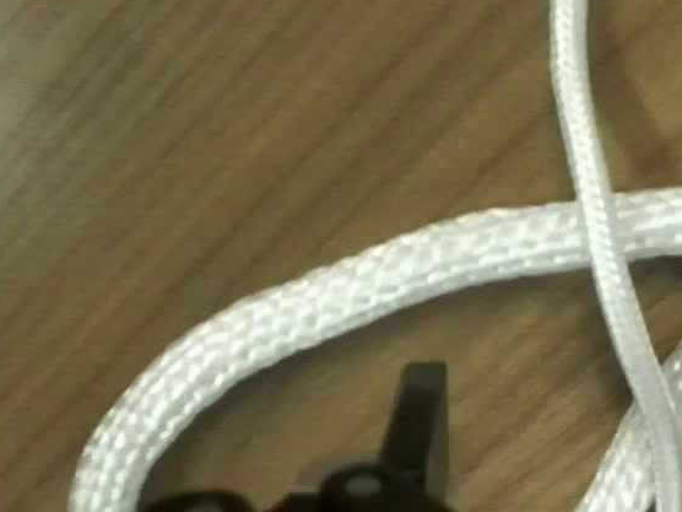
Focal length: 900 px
Question: Give me the range from the camera to the spot at [353, 441]. [metres] A rough figure will do. Tell me briefly.
Answer: The spot at [353, 441] sits 0.20 meters from the camera.

Question: Give me the range from the camera to the spot at [6, 33]. [metres] A rough figure will do. Tell me briefly.
Answer: The spot at [6, 33] sits 0.19 meters from the camera.

Question: Give me the range from the camera to the spot at [238, 221]. [metres] A rough figure will do. Tell me briefly.
Answer: The spot at [238, 221] sits 0.19 meters from the camera.

Question: Give me the range from the camera to the spot at [578, 238]. [metres] A rough figure will do. Tell me briefly.
Answer: The spot at [578, 238] sits 0.17 meters from the camera.

Question: Give me the range from the camera to the spot at [368, 338]. [metres] A rough figure will do. Tell me briefly.
Answer: The spot at [368, 338] sits 0.20 meters from the camera.

Question: Give me the range from the camera to the spot at [445, 183]. [metres] A rough figure will do. Tell me briefly.
Answer: The spot at [445, 183] sits 0.18 meters from the camera.

Question: Find the distance between the spot at [433, 124] and the camera. [metres] A rough figure will do. Tell me briefly.
Answer: The z-distance from the camera to the spot at [433, 124] is 0.18 meters.

